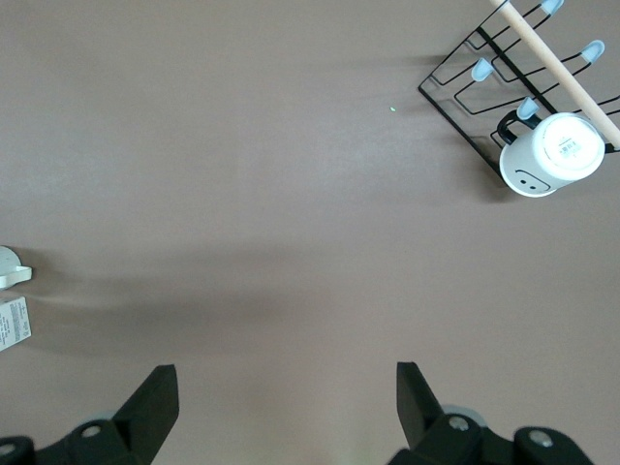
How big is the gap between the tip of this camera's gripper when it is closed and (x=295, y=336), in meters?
0.50

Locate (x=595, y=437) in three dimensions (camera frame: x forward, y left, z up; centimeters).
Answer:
(66.3, -50.4, -36.2)

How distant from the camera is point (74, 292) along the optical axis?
0.64 metres

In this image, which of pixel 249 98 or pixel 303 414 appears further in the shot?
pixel 303 414

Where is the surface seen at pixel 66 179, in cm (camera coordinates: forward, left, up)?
(61.7, 40.8, 9.0)

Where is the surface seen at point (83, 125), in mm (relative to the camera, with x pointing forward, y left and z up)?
(606, 373, 177)

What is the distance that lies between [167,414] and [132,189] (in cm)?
55.7

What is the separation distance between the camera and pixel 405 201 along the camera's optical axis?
61.8 centimetres

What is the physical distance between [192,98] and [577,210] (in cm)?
66.0

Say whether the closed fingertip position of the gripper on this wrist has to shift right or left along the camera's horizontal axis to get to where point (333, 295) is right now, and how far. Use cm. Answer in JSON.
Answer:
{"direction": "right", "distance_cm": 4.7}

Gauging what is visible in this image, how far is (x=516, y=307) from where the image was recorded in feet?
2.09

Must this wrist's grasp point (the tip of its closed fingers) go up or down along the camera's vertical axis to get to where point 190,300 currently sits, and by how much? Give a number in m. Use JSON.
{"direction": "down", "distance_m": 0.055}

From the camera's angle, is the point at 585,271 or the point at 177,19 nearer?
the point at 177,19

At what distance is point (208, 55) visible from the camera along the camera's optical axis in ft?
1.94

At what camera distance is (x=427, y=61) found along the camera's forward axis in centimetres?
59.1

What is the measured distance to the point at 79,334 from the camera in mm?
649

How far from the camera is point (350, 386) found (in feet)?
2.15

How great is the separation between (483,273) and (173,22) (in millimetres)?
649

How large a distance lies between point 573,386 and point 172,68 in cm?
86.7

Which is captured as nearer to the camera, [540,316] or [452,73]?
[452,73]

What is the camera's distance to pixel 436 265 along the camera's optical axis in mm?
630

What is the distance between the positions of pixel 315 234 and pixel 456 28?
0.40 m

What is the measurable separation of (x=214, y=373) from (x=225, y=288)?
15.5 cm

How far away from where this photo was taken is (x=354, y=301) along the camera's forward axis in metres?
0.64

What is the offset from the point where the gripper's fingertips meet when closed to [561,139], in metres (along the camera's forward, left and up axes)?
(0.288, -0.314, 0.174)
